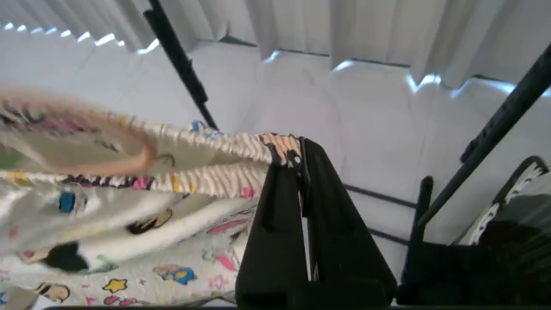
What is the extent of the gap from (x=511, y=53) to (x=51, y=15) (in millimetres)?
2711

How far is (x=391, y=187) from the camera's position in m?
1.078

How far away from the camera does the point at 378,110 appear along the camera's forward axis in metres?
1.265

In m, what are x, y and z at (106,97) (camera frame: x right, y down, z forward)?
(-0.996, -0.341, 1.622)

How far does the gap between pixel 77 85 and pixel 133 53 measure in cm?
39.6

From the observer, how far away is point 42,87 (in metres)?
1.774

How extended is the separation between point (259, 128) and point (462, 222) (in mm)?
891

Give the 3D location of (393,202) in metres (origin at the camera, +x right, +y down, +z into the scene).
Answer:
(0.441, 0.178, 1.046)

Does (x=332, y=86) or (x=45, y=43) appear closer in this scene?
(x=332, y=86)

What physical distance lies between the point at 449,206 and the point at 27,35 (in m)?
3.033

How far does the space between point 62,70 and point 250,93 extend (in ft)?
4.516

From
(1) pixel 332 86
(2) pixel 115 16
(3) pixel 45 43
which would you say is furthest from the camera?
(3) pixel 45 43

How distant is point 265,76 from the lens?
149.5 centimetres

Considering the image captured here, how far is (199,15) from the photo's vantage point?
1.573 metres

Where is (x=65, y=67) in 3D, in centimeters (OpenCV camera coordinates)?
(-141.7, -58.8, 184.1)

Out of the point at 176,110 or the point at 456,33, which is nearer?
the point at 456,33

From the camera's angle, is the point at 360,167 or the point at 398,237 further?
the point at 360,167

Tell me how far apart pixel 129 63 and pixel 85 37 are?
0.569 m

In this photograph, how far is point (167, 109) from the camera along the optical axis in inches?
58.76

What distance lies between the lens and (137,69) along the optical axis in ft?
5.571

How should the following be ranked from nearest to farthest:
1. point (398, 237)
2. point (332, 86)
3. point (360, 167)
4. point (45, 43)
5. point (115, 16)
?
point (398, 237), point (360, 167), point (332, 86), point (115, 16), point (45, 43)

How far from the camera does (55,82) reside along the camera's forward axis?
5.838ft

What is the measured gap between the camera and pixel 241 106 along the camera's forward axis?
1.419 metres
